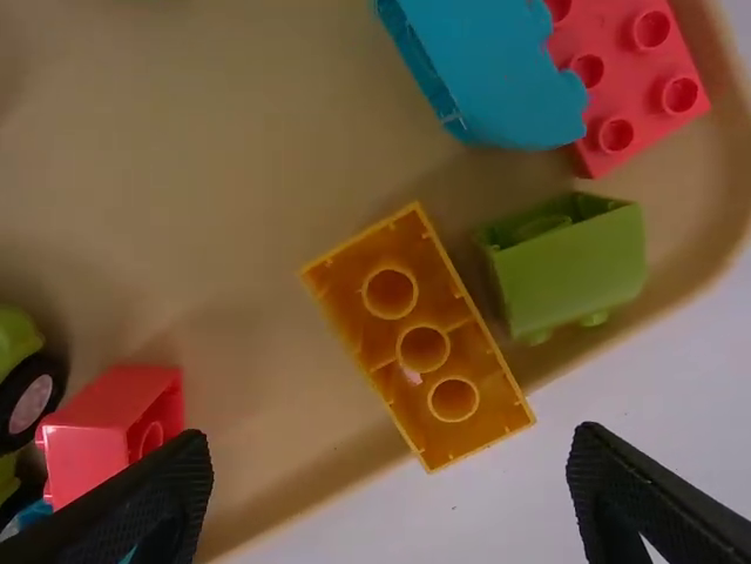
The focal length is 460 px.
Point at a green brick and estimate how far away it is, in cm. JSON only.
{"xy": [569, 264], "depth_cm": 10.0}
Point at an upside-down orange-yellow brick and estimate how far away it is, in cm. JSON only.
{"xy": [419, 341], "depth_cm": 11.6}
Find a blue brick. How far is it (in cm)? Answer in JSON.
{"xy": [493, 71], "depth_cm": 8.8}
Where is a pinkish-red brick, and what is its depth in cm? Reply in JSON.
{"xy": [115, 424], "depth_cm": 10.9}
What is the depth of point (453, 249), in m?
0.129
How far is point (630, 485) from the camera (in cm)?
7.1
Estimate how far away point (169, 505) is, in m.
0.077
